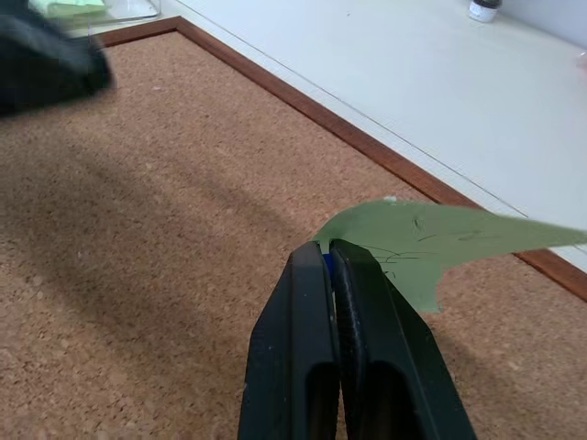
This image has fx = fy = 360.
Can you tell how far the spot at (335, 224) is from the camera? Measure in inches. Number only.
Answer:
3.9
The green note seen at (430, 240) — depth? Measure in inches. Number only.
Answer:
3.9
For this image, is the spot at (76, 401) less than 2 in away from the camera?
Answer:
No
